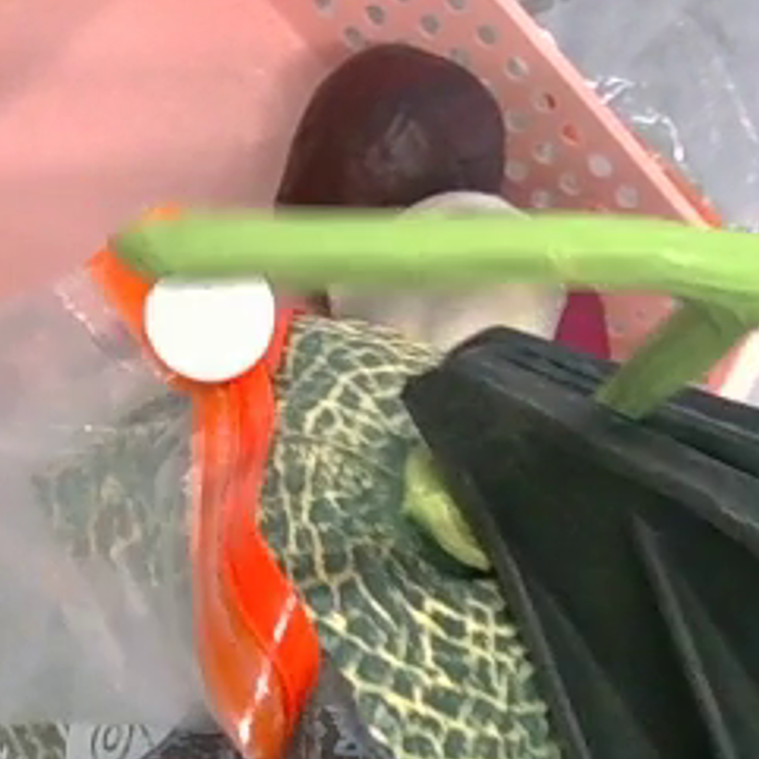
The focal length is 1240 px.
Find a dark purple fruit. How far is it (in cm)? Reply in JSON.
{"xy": [401, 130], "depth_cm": 39.5}
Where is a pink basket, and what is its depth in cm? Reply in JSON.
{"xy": [61, 20], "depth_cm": 41.4}
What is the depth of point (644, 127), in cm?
53.6
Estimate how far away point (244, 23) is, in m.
0.45
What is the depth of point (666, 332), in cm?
14.1
